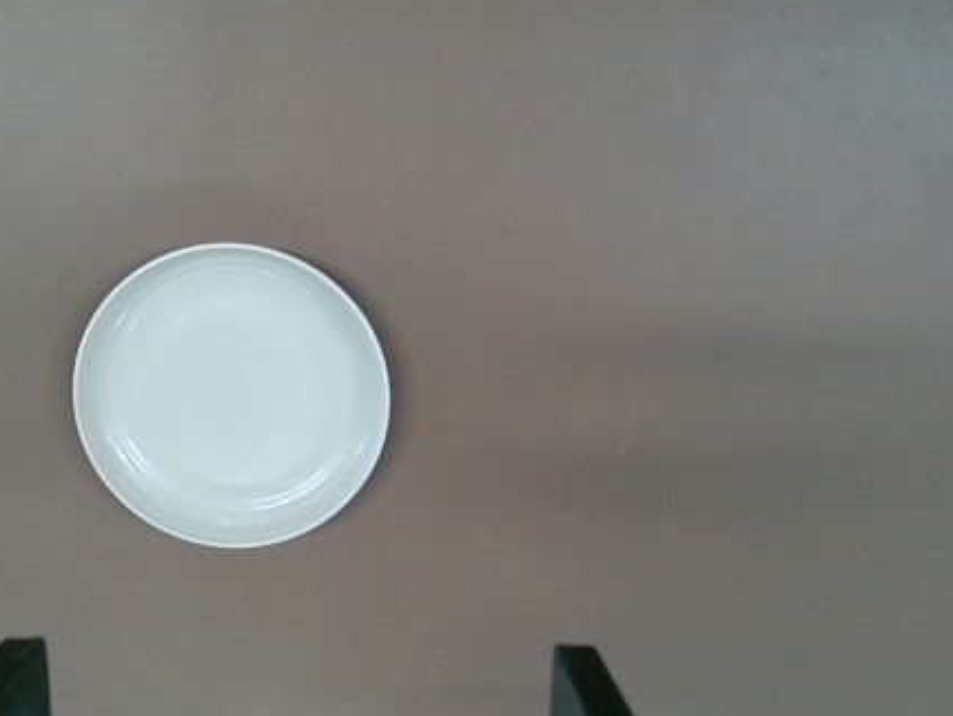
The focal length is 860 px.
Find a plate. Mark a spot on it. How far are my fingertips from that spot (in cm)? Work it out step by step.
Where the fingertips would meet: pixel (308, 664), depth ≈ 16.4 cm
Plate: pixel (229, 371), depth ≈ 55.7 cm
Forward = object depth − fingertip depth = 55.7 − 16.4 = 39.3 cm
Right of the fingertips ≈ -7.7 cm
Down from the fingertips ≈ -4.7 cm
Total distance = √(forward² + right² + down²) = √(39.3² + (-7.7)² + (-4.7)²) = 40.3 cm
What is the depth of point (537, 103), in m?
0.521
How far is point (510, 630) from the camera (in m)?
0.601
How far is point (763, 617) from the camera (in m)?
0.598
